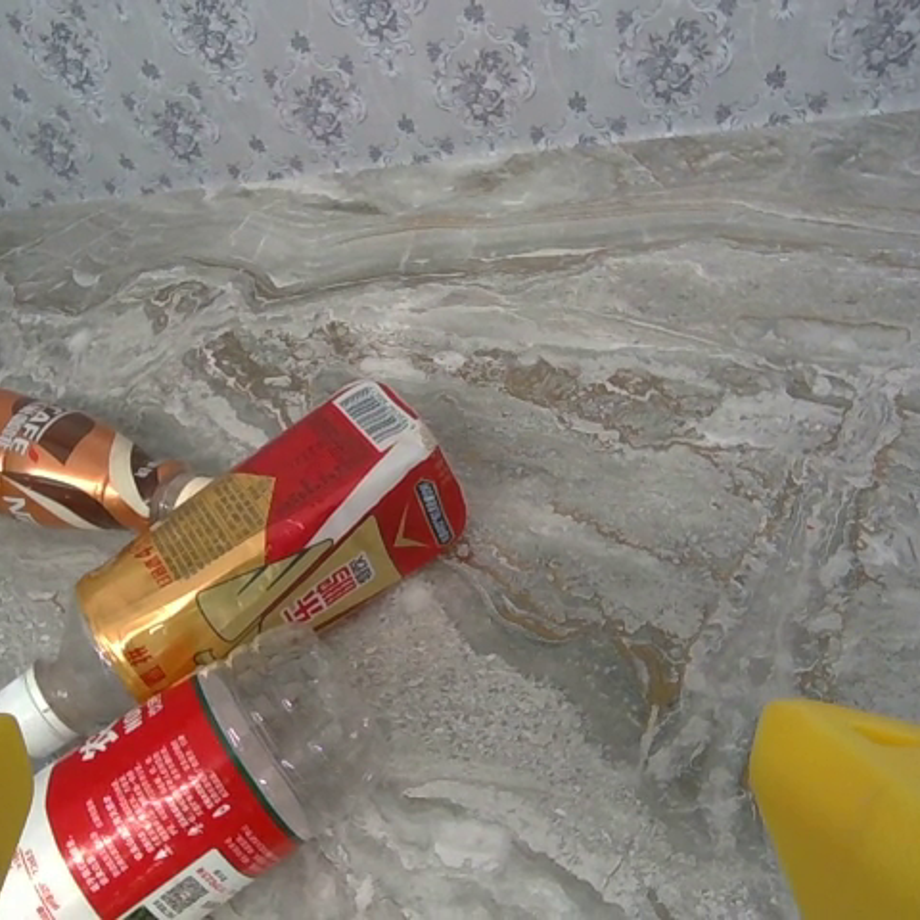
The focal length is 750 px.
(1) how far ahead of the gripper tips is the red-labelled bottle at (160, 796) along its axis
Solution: about 81 mm
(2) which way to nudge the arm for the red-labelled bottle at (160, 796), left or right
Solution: left
